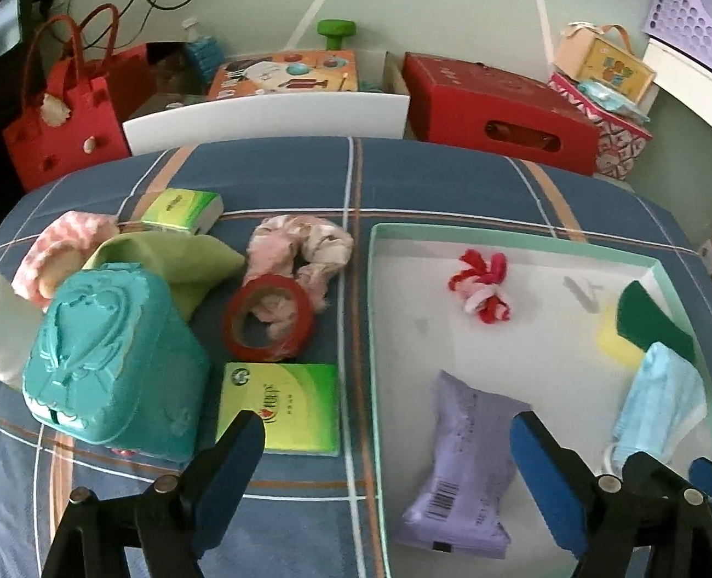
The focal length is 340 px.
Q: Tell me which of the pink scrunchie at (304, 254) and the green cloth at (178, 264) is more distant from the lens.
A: pink scrunchie
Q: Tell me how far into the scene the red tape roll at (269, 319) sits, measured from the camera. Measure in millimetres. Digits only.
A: 208
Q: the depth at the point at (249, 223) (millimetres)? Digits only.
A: 269
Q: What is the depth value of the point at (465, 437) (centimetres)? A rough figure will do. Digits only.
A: 15
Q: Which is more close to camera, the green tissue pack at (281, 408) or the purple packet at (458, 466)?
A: purple packet
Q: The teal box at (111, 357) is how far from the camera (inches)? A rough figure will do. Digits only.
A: 4
